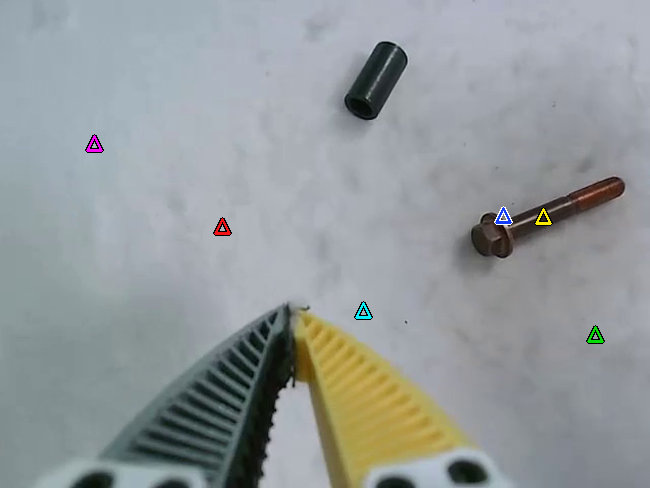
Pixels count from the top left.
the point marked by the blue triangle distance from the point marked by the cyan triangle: 7.3 cm
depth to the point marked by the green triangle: 18.7 cm
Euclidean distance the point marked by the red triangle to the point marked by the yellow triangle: 13.0 cm
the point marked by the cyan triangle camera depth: 18.8 cm
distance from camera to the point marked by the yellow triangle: 18.4 cm
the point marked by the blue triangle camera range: 19.7 cm
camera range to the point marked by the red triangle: 19.5 cm
